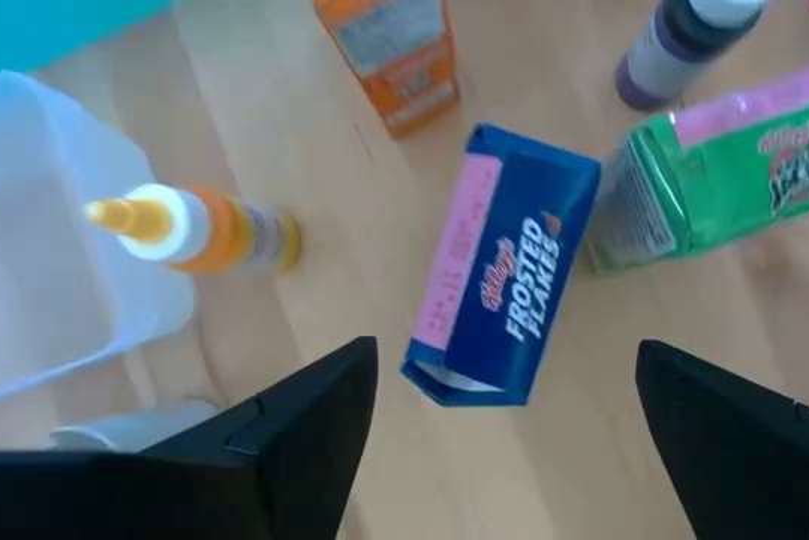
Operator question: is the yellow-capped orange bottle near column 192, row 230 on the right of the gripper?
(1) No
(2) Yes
(1) No
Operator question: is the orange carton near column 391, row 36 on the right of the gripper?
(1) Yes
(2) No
(2) No
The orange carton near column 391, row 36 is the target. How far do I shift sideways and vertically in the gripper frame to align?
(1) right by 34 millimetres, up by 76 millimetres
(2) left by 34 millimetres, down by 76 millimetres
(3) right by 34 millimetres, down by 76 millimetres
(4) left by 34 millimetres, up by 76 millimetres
(4) left by 34 millimetres, up by 76 millimetres
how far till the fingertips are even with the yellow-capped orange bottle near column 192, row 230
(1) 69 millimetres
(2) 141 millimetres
(1) 69 millimetres
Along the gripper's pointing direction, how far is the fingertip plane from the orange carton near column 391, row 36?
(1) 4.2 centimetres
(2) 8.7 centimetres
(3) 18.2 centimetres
(2) 8.7 centimetres
